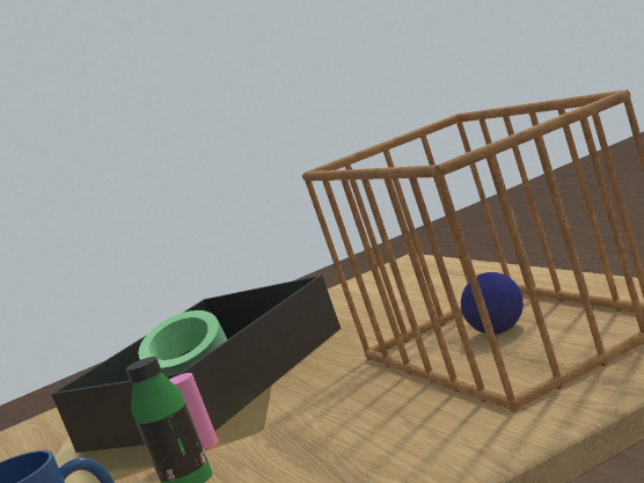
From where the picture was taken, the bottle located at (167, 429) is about 96.3 centimetres away.
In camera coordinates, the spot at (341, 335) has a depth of 132.0 centimetres.
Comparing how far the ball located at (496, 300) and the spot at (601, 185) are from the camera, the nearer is the spot at (601, 185).
